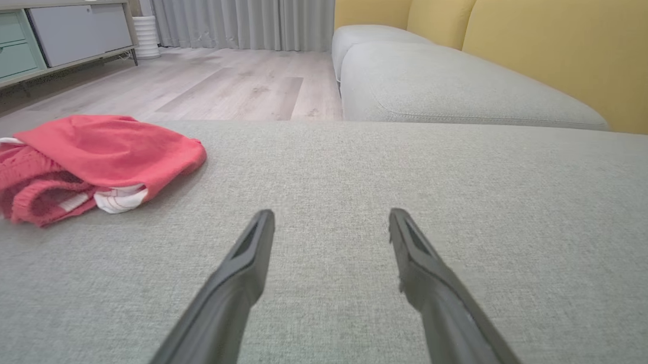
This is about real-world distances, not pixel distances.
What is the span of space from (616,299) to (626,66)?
0.770 meters

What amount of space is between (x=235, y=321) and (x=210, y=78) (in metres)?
2.399

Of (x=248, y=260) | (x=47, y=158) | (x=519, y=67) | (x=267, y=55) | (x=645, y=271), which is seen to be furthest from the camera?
(x=267, y=55)

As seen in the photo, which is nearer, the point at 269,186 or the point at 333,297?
the point at 333,297

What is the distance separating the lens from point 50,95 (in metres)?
1.745

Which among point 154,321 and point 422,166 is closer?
point 154,321

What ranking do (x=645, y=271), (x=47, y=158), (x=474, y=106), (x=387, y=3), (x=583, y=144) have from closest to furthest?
1. (x=645, y=271)
2. (x=47, y=158)
3. (x=583, y=144)
4. (x=474, y=106)
5. (x=387, y=3)

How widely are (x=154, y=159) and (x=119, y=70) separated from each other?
274.3 cm

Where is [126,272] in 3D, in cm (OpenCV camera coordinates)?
(-12.5, 5.8, 18.2)

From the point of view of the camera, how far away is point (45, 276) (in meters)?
0.180

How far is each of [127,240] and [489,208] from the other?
0.911 ft

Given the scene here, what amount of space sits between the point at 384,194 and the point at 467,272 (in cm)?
9.2

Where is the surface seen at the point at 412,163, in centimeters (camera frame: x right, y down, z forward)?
(9.1, -1.9, 29.5)

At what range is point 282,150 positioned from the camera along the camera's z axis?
1.068 feet

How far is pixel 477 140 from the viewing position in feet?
1.164

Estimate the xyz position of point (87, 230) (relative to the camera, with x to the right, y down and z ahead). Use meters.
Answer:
(-0.177, 0.036, 0.214)

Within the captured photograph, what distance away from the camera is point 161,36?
11.058 ft

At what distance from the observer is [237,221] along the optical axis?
22.1 cm

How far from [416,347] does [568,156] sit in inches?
12.10

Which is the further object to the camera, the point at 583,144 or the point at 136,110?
the point at 136,110

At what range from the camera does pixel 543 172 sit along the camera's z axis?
28.2cm

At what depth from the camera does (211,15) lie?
3278 mm

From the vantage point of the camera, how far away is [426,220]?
22.1 cm
